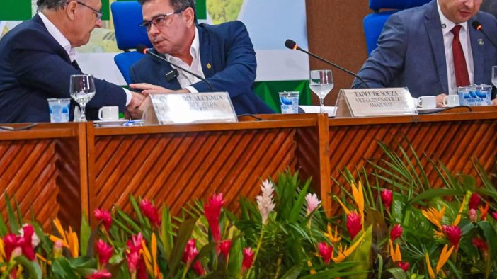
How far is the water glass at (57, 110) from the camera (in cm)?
623.2
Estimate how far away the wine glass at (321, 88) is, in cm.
673.5
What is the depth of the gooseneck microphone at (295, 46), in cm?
766.4
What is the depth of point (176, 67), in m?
7.442
